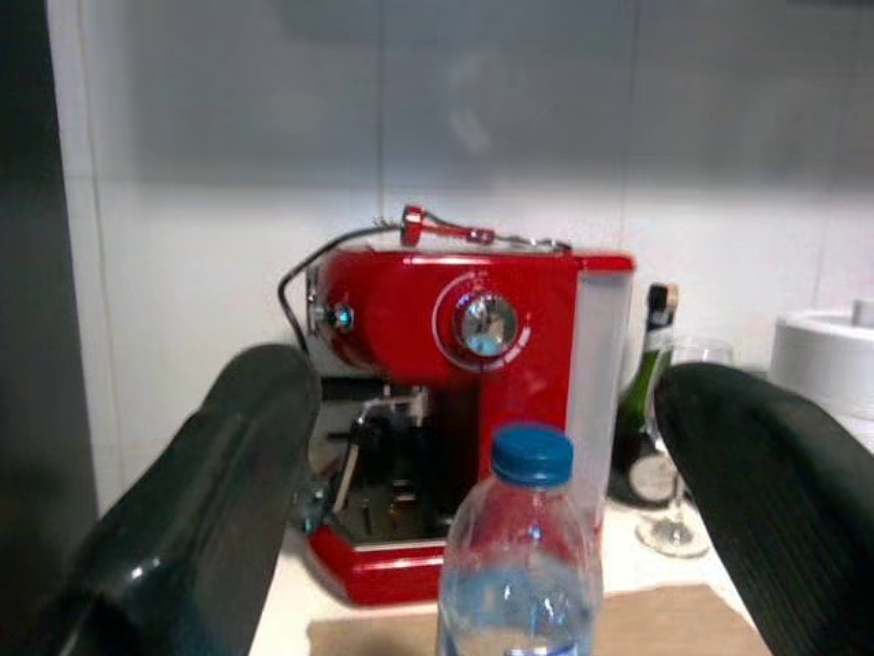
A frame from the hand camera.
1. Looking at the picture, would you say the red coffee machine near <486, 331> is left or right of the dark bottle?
left
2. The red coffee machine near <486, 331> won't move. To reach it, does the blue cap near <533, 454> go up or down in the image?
up
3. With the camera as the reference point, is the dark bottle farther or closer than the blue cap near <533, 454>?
farther
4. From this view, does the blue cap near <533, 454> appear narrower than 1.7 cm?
no
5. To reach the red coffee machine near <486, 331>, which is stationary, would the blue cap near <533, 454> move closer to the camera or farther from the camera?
farther
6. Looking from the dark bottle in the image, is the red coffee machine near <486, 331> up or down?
up
